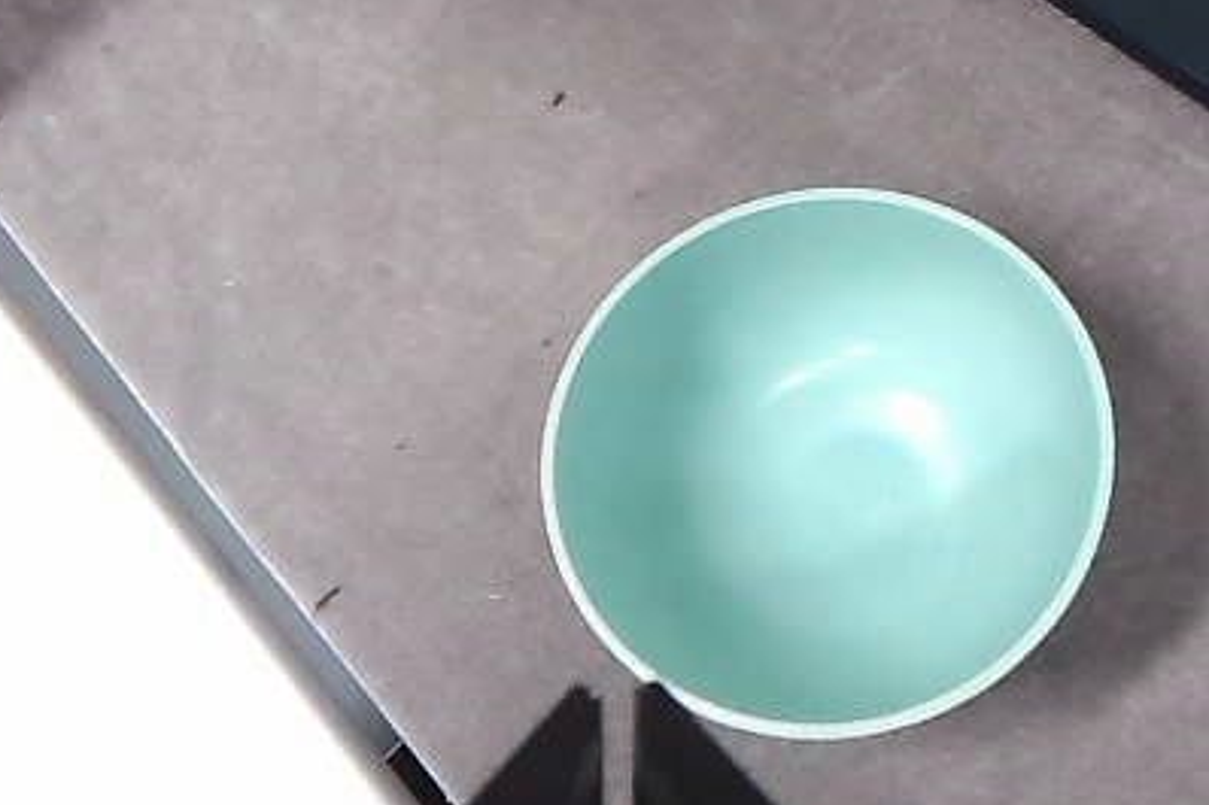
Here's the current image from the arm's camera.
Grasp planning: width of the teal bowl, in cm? For the teal bowl, the width is 11.8 centimeters.
